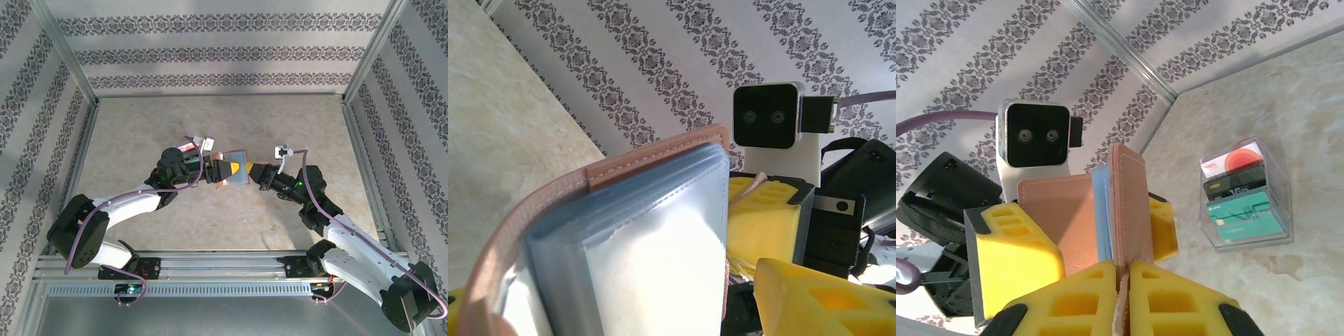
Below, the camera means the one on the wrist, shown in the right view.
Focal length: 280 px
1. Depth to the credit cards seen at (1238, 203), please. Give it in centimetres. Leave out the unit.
35.1
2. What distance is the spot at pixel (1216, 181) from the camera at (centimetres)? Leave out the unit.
39.1
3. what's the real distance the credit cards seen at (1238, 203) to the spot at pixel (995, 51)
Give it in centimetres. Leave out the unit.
68.9
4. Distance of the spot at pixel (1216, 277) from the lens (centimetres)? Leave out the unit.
36.9
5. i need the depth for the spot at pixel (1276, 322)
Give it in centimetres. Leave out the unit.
28.1
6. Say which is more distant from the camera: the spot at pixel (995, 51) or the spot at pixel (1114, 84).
spot at pixel (1114, 84)
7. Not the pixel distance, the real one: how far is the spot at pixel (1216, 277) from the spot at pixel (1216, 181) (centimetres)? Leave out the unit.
13.1
